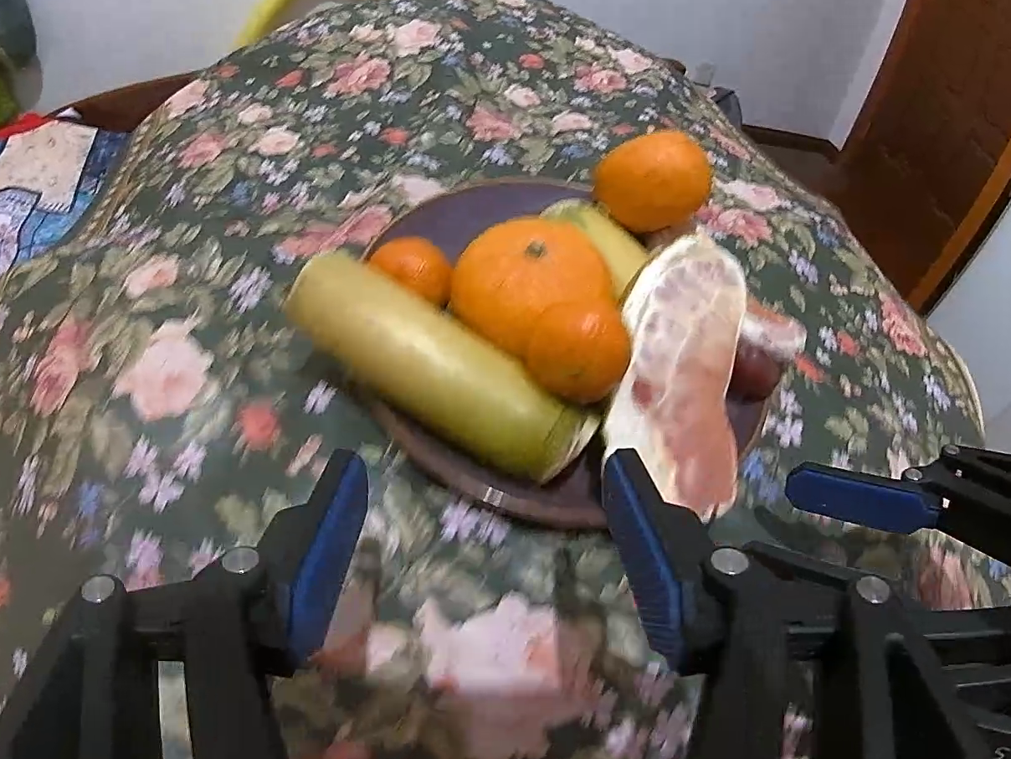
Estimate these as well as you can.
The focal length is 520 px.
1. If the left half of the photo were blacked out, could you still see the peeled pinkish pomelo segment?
yes
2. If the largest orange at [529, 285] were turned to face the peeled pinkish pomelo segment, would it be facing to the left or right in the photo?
right
